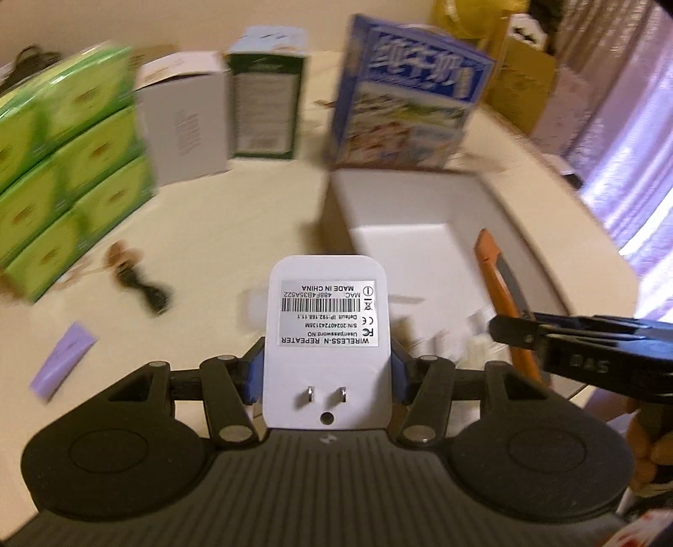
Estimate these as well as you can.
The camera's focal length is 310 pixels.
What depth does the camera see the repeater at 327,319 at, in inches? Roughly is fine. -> 5 inches.
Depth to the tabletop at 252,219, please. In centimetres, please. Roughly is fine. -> 45 centimetres.
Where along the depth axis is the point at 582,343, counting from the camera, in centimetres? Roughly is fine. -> 11 centimetres.
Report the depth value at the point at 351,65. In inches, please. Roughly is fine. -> 16 inches.
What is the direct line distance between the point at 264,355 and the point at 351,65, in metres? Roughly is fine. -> 0.44 metres.
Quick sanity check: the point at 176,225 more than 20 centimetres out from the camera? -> Yep.
